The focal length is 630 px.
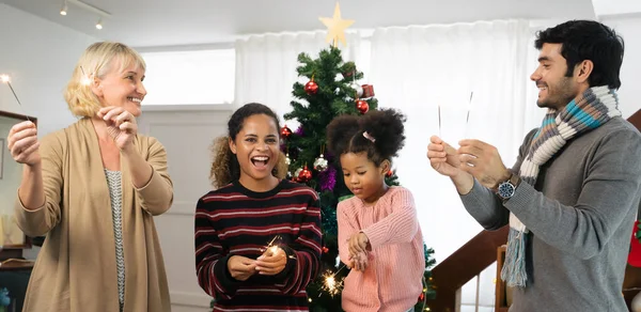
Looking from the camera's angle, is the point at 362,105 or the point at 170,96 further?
the point at 170,96

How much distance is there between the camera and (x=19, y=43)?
4.91 m

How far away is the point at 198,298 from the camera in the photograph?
18.5 ft

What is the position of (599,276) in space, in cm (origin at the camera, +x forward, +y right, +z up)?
(157, 70, -30)

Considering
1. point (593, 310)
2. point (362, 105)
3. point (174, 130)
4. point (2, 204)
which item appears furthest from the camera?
point (174, 130)

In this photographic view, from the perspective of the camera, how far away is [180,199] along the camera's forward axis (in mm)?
5789

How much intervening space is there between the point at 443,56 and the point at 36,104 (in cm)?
332

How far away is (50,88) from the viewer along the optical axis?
5.29 metres

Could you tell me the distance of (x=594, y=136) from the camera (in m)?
1.61

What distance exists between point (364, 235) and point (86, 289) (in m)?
0.84

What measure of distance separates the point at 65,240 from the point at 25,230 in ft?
0.38

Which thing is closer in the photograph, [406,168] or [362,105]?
[362,105]

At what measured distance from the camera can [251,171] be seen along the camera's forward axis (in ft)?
7.07

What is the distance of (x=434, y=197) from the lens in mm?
5121

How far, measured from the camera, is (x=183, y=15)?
4.94 metres

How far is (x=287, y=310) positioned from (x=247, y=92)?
372 centimetres

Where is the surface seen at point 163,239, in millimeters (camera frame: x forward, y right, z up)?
(5809, -1439, -771)

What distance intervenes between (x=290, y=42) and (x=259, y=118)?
11.0 ft

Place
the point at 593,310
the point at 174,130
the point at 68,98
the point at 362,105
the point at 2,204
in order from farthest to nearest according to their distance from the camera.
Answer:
the point at 174,130 > the point at 2,204 > the point at 362,105 > the point at 68,98 > the point at 593,310

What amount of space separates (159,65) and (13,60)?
5.14 feet

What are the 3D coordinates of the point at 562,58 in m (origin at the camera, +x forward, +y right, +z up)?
(1.73, 0.66, 0.27)

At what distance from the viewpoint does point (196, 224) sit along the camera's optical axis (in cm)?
215

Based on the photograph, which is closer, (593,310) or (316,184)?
(593,310)
